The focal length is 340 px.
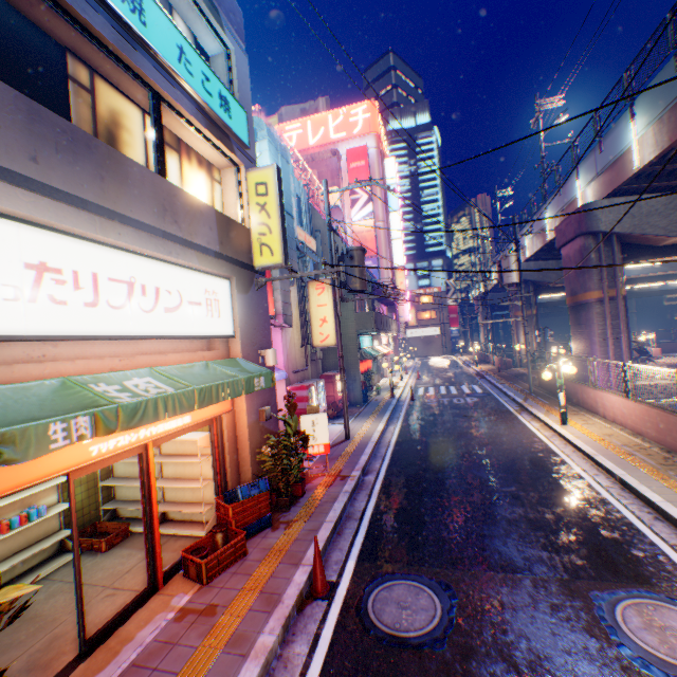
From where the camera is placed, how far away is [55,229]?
410 cm

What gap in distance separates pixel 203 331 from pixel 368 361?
58.1ft

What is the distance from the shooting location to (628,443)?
391 inches

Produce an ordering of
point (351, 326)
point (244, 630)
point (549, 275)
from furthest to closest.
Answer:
1. point (549, 275)
2. point (351, 326)
3. point (244, 630)

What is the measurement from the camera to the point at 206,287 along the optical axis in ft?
22.4

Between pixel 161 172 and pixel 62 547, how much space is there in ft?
24.6

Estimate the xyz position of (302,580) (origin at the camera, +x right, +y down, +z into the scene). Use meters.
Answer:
(-0.58, 3.82, 5.34)

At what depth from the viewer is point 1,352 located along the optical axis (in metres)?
3.82

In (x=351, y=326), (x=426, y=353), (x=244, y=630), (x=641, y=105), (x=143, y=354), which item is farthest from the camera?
(x=426, y=353)

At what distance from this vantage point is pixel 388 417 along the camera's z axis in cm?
1623

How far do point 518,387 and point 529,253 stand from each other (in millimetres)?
12446

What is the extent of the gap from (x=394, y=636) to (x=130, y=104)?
368 inches

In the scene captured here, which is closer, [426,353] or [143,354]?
[143,354]

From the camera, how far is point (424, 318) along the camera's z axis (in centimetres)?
6500

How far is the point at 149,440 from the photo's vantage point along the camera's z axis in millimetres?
5277

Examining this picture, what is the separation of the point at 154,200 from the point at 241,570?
633 cm

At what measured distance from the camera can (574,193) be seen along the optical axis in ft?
60.1

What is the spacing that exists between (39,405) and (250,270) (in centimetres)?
552

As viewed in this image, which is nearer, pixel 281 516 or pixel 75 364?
pixel 75 364

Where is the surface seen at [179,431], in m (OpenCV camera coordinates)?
(-2.77, 1.61, 5.90)

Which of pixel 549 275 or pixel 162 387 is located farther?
pixel 549 275

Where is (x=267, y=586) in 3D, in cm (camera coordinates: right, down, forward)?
(-111, 386, 527)

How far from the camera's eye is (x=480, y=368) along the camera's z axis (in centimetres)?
3322
